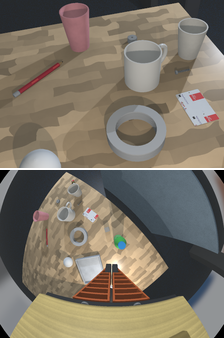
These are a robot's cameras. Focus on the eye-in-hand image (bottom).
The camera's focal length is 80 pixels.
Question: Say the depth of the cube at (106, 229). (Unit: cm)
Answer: 43.1

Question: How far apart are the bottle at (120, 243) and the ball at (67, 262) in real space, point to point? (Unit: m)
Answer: 0.347

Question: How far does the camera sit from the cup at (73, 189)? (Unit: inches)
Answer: 13.3

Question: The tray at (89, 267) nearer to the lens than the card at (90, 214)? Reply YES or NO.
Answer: NO

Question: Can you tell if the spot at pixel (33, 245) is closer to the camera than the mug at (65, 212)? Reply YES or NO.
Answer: NO

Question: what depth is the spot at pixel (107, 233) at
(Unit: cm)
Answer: 46.2

